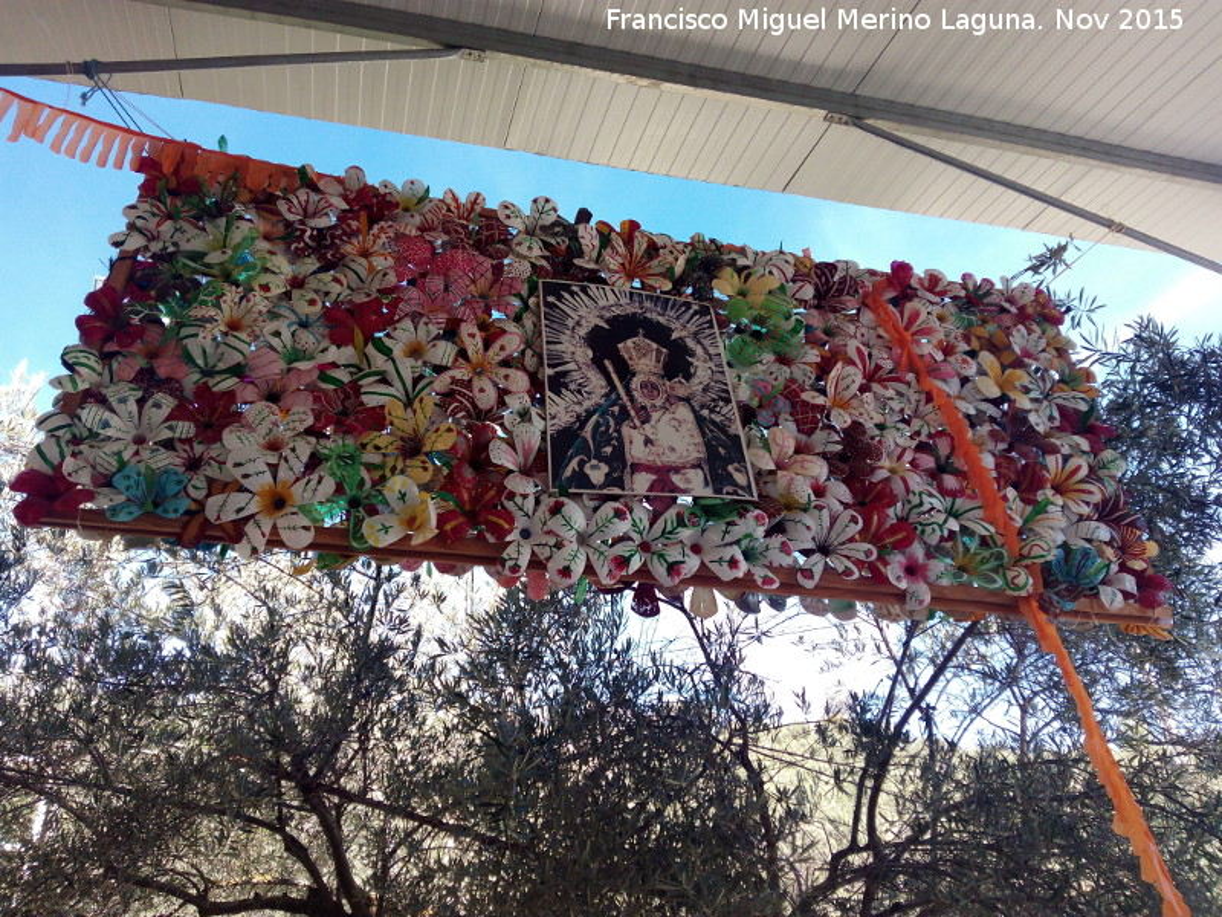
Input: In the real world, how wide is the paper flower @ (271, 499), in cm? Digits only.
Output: 19.0
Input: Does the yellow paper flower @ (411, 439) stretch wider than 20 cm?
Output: no
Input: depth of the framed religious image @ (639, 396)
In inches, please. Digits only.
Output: 79.8
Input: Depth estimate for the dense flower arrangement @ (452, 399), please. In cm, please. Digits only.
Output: 194.3
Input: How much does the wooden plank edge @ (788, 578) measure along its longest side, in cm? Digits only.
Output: 203.8
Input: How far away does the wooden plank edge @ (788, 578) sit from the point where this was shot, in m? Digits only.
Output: 1.904
